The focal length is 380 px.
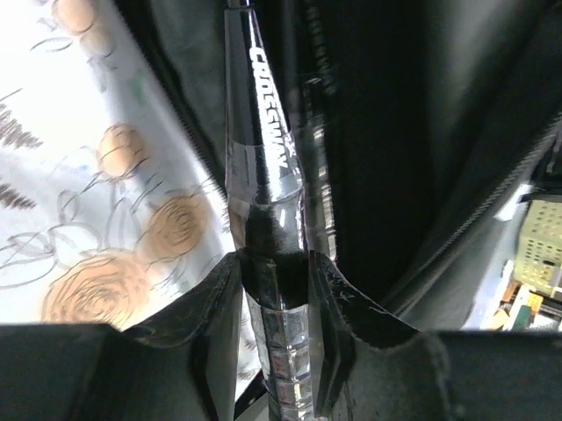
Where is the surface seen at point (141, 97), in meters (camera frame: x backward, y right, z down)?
(-0.135, -0.050, -0.040)

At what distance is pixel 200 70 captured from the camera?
0.449 ft

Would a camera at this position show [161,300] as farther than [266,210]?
Yes

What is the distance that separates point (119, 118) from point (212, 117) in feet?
0.110

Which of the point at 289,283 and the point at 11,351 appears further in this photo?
the point at 289,283

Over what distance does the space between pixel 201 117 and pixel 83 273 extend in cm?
7.1

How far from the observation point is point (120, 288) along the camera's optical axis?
0.480 ft

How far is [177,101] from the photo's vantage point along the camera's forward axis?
14.2 centimetres

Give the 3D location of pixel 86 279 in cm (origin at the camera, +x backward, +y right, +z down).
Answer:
(-13.6, -7.0, 2.5)

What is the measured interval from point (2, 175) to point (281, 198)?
82 mm

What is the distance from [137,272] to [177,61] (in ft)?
0.268

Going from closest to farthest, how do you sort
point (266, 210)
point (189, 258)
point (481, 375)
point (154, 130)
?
1. point (481, 375)
2. point (266, 210)
3. point (154, 130)
4. point (189, 258)

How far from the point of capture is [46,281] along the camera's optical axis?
0.413ft

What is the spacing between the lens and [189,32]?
0.130 m

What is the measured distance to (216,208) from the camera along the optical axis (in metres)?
0.172

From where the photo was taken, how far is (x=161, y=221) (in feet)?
0.501

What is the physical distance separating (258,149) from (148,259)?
7.6cm

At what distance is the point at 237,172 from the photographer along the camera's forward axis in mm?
111

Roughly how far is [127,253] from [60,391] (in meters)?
0.121

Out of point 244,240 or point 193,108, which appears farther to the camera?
point 193,108

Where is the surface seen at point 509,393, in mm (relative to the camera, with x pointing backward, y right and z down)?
(-32, 20, 16)

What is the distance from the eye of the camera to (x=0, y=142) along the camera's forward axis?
0.108m

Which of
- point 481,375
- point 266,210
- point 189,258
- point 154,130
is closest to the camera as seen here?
point 481,375
